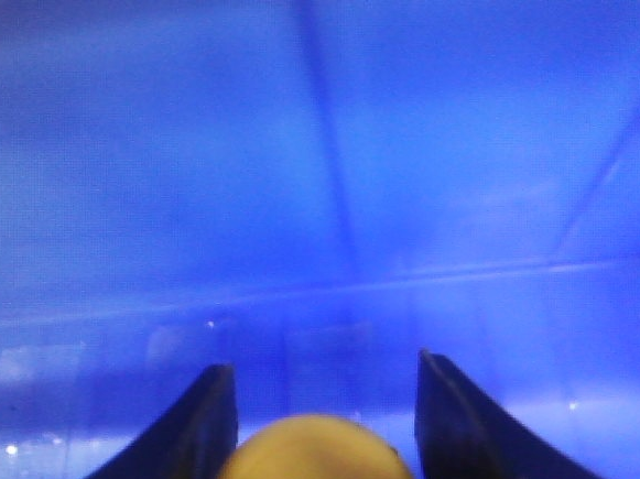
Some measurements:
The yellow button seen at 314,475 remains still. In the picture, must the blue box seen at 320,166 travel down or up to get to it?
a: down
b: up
a
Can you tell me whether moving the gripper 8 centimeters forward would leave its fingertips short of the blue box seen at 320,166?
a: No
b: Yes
a
